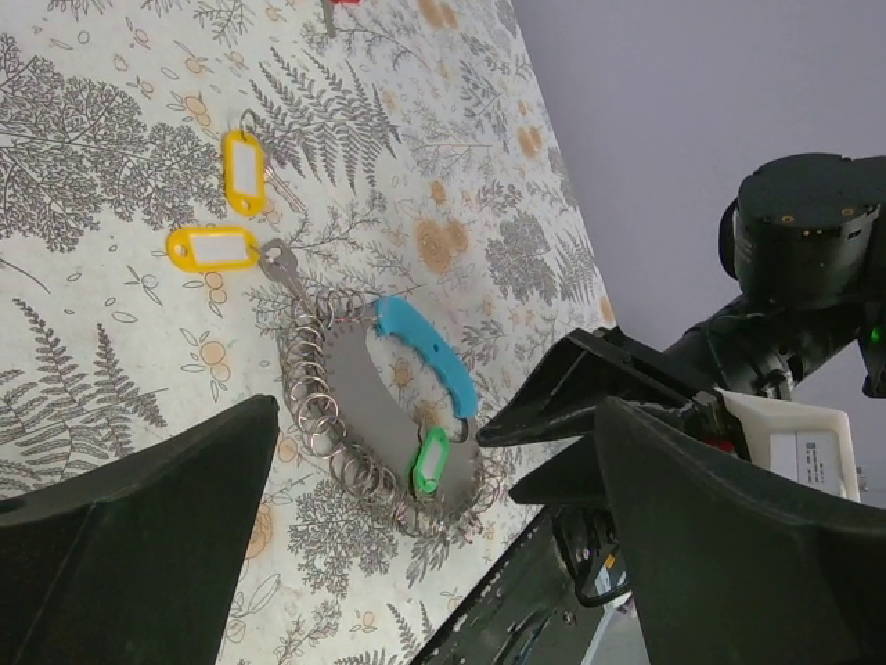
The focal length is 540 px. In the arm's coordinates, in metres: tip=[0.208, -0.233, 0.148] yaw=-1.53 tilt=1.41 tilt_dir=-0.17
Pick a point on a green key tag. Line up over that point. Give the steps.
Green key tag: at (435, 449)
Spot straight below the gripper: (178, 468)
Gap right in the image ≈ 0.161 m
Gap up in the image ≈ 0.036 m
Image right, in the arm's axes = (cos(yaw), sin(yaw)) = (cos(-1.53), sin(-1.53)) = (0.041, -0.999)
Image up, in the arm's axes = (-sin(yaw), cos(yaw)) = (0.999, 0.041)
Move = gap right × image right + gap up × image up = 0.161 × (0.041, -0.999) + 0.036 × (0.999, 0.041) = (0.043, -0.159) m
Goal = tip + move = (0.208, -0.233) + (0.043, -0.159) = (0.251, -0.392) m
Distance to move = √(0.043² + (-0.159)²) = 0.165 m
Lined up already (within 0.02 m)? 0.165 ≥ 0.02, so no
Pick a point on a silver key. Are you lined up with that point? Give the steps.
Silver key: at (278, 262)
Spot straight below the gripper: (178, 468)
Gap right in the image ≈ 0.030 m
Gap up in the image ≈ 0.116 m
Image right, in the arm's axes = (cos(yaw), sin(yaw)) = (cos(-1.53), sin(-1.53)) = (0.041, -0.999)
Image up, in the arm's axes = (-sin(yaw), cos(yaw)) = (0.999, 0.041)
Move = gap right × image right + gap up × image up = 0.030 × (0.041, -0.999) + 0.116 × (0.999, 0.041) = (0.117, -0.025) m
Goal = tip + move = (0.208, -0.233) + (0.117, -0.025) = (0.325, -0.258) m
Distance to move = √(0.117² + (-0.025)²) = 0.120 m
Lined up (within 0.02 m)? 0.120 ≥ 0.02, so no
